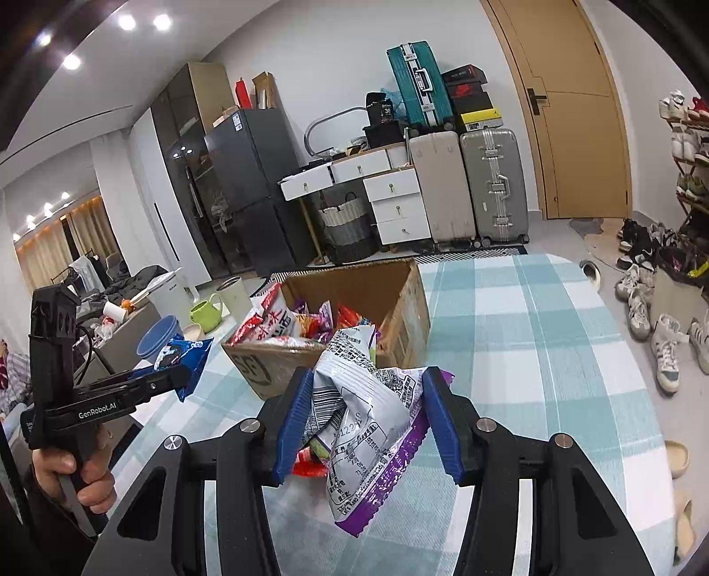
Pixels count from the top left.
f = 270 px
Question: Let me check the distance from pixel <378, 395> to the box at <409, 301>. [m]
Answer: 0.173 meters

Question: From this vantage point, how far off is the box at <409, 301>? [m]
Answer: 0.256 meters

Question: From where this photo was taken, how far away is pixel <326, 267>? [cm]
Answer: 213.1 centimeters

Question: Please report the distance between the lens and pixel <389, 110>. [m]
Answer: 1.418 meters

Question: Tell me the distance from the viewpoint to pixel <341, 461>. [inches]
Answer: 3.4 inches

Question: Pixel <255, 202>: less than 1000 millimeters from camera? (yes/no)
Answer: no

